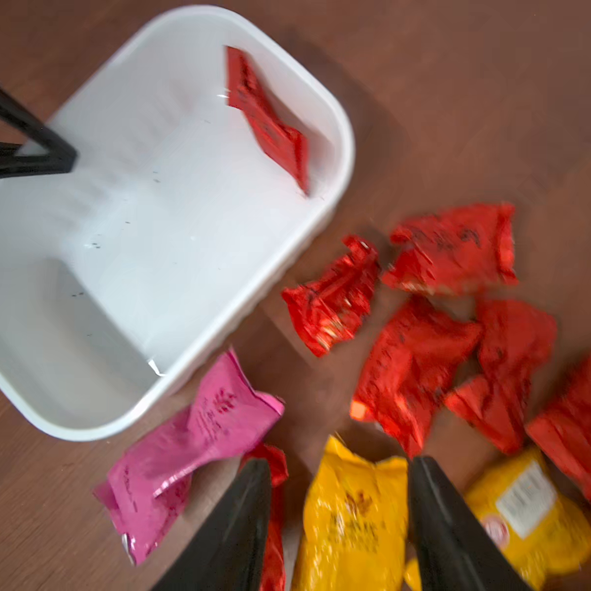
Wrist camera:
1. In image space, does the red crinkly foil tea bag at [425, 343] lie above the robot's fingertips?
Yes
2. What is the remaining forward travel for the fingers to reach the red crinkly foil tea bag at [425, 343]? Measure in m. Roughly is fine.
0.11 metres
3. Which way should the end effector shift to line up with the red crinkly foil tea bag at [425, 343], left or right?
Right
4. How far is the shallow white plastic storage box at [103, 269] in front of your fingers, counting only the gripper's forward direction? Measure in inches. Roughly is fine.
7 inches
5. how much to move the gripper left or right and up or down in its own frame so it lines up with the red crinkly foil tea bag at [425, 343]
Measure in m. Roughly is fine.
Right by 0.05 metres, then down by 0.03 metres
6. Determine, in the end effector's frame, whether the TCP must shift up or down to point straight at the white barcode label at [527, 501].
Down
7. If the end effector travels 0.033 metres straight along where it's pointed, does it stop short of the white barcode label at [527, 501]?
Yes
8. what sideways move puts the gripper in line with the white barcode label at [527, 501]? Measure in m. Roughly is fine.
Right by 0.11 metres
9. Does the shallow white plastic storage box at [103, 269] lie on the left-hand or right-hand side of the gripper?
Left
